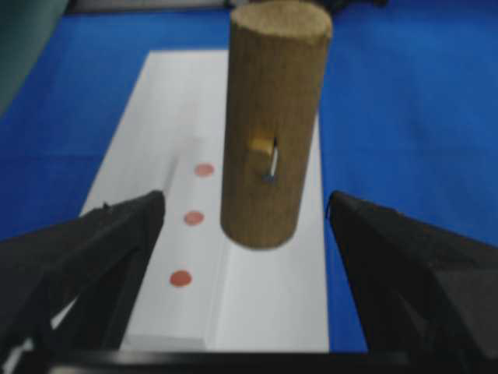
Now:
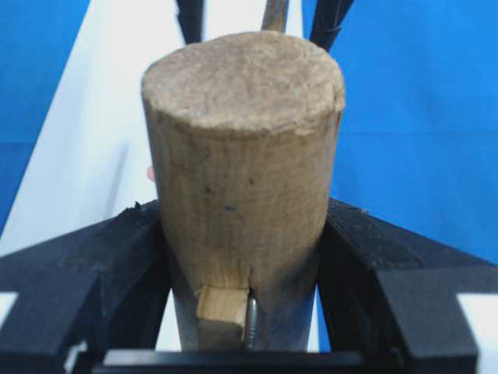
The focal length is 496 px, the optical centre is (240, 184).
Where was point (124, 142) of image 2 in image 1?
[173, 151]
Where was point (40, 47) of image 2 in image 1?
[106, 85]
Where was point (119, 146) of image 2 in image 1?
[170, 153]
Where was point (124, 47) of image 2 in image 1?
[174, 85]
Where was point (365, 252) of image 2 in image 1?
on the gripper
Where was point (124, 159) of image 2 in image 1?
[173, 162]
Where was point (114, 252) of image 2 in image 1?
on the gripper
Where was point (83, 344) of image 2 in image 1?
on the gripper
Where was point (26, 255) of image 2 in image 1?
on the gripper
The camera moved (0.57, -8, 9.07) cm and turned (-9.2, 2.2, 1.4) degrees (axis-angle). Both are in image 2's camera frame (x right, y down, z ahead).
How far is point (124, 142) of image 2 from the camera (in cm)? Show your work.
Match in image 1: (173, 151)
Lens distortion: small
Corrected for the turn = (173, 151) rotated by (9.2, -2.2, -1.4) degrees = (150, 71)
Disparity in y = 71 - 142 = -71 px
Pixels from centre = 71 - 184 = -113 px
Depth = (focal length * move down - pixels from centre * move ahead) / disparity = (496 * (-8) - (-113) * 9.07) / (-71) = (-3968 - (-1024.91)) / (-71) = -2943.09 / (-71) = 41.5 cm
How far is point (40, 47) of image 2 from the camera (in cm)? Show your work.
Match in image 1: (106, 85)
Lens distortion: small
Corrected for the turn = (106, 85) rotated by (9.2, -2.2, -1.4) degrees = (75, 1)
Disparity in y = 1 - 47 = -46 px
Pixels from centre = 1 - 184 = -183 px
Depth = (focal length * move down - pixels from centre * move ahead) / disparity = (496 * (-8) - (-183) * 9.07) / (-46) = (-3968 - (-1659.81)) / (-46) = -2308.19 / (-46) = 50.2 cm
